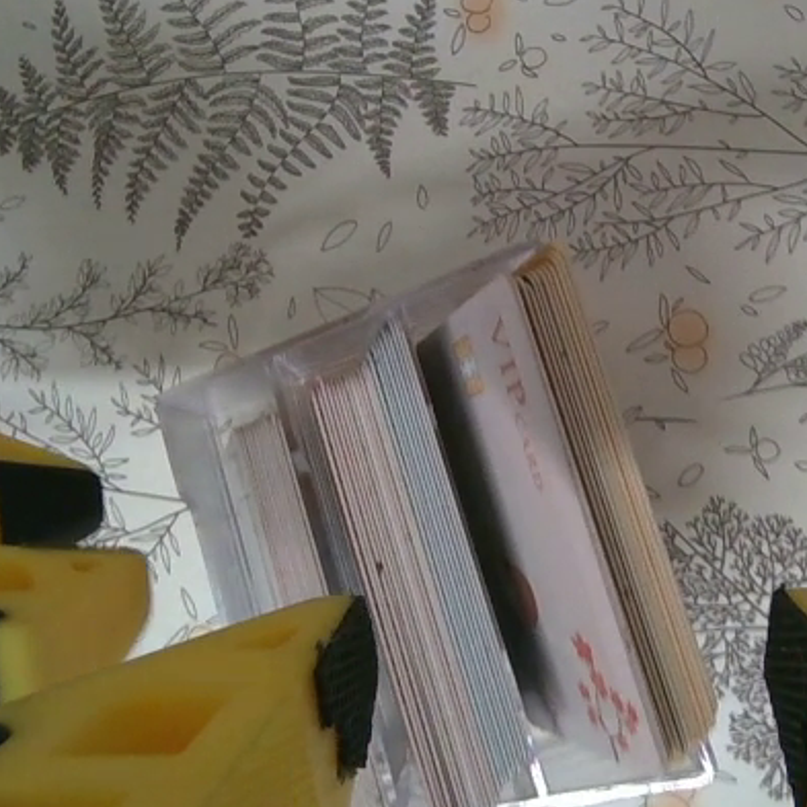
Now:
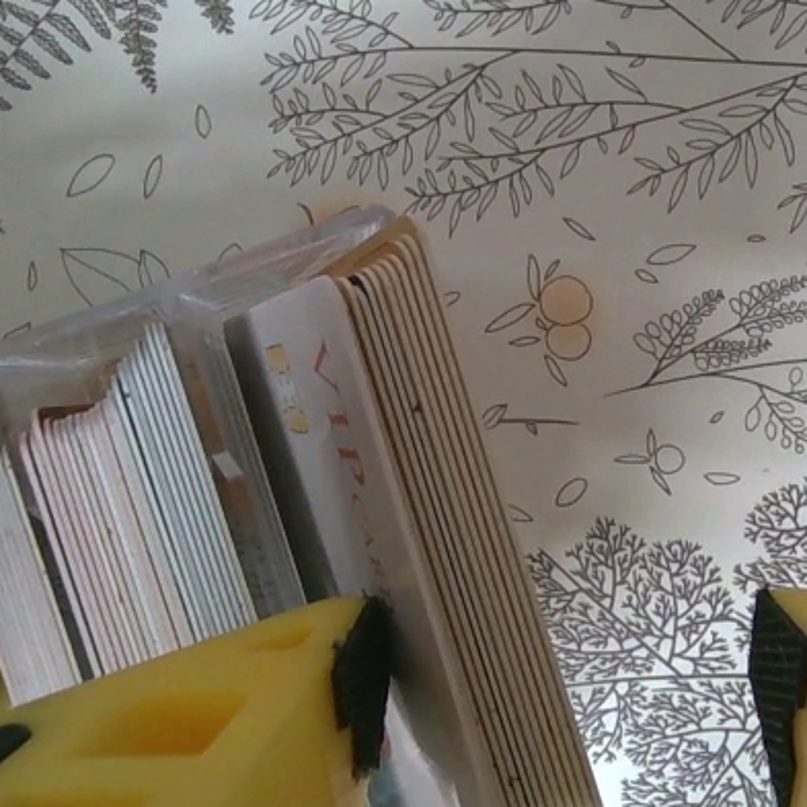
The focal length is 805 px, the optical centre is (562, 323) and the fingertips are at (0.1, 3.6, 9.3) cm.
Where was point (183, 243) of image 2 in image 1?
[403, 283]
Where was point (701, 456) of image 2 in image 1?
[792, 448]
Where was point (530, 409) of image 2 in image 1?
[660, 410]
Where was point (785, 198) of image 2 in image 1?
out of view
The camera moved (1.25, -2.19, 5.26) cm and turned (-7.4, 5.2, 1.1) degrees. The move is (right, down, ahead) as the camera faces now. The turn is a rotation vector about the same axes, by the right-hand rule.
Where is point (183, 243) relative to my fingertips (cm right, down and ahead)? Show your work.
Match in image 1: (403, 283)
Lens distortion: small
Corrected for the turn = (403, 283) rotated by (7.4, -5.2, -1.1) degrees = (321, 179)
Parallax in x = 321 - 183 = 138 px
Pixels from centre = 321 - 562 = -241 px
Depth = (focal length * move right - pixels from centre * move ahead) / parallax = (805 * 1.25 - (-241) * 5.26) / 138 = (1006.25 - (-1267.66)) / 138 = 2273.91 / 138 = 16.5 cm
Right of the camera = (x - centre x) * depth / focal length = (183 - 562) * 16.5 / 805 = -7.8 cm
Down from the camera = (y - centre y) * depth / focal length = (243 - 323) * 16.5 / 805 = -1.6 cm
From the fingertips = (right, down, depth) - fingertips = (-7.8, -1.6, 16.5) - (0.1, 3.6, 9.3) = (-7.9, -5.2, 7.2) cm
Between the fingers? no
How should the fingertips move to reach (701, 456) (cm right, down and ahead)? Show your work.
Match in image 1: (792, 448)
Lens distortion: small
Corrected for the turn = (792, 448) rotated by (7.4, -5.2, -1.1) degrees = (714, 338)
Parallax in y = 338 - 456 = -118 px
Pixels from centre = 338 - 323 = 15 px
Depth = (focal length * move down - pixels from centre * move ahead) / parallax = (805 * (-2.19) - 15 * 5.26) / (-118) = (-1762.95 - 78.9) / (-118) = -1841.85 / (-118) = 15.6 cm
Right of the camera = (x - centre x) * depth / focal length = (701 - 562) * 15.6 / 805 = 2.7 cm
Down from the camera = (y - centre y) * depth / focal length = (456 - 323) * 15.6 / 805 = 2.6 cm
From the fingertips = (right, down, depth) - fingertips = (2.7, 2.6, 15.6) - (0.1, 3.6, 9.3) = (2.6, -1.0, 6.3) cm
Between the fingers? no
